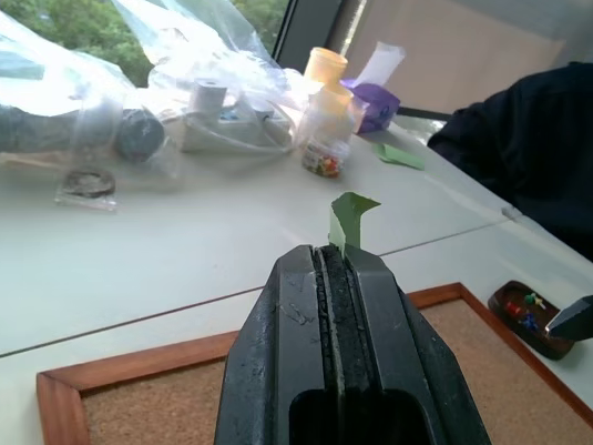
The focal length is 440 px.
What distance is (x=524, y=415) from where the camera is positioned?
13.44 inches

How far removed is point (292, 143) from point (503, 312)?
0.307 meters

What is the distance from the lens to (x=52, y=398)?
22.1 centimetres

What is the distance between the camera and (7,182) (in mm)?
342

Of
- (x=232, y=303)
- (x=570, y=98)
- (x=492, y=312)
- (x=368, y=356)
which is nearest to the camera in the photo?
(x=368, y=356)

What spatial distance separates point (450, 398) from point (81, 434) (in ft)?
0.713

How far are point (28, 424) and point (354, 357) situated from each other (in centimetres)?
22.3

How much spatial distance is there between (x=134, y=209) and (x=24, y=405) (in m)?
0.185

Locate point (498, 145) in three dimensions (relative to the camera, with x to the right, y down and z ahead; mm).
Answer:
(396, -150, 858)

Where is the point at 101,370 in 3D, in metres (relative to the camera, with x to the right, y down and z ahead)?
(-0.113, 0.086, 0.247)

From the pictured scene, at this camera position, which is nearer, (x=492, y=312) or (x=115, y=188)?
(x=115, y=188)

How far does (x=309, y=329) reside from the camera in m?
0.067

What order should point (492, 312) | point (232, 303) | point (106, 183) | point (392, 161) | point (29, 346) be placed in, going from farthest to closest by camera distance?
point (392, 161), point (492, 312), point (106, 183), point (232, 303), point (29, 346)

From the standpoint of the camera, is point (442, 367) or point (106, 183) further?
point (106, 183)

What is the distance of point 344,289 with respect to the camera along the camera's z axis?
7.7 centimetres

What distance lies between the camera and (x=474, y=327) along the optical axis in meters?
0.415

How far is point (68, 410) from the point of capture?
22.0cm

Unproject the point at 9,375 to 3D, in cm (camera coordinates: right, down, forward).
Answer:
(-15.6, 8.4, 22.8)

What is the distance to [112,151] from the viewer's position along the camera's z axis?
1.238ft

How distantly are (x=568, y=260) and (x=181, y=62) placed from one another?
616mm

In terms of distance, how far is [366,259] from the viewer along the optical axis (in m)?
0.084

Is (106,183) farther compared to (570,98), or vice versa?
(570,98)

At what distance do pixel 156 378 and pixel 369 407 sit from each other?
228 mm
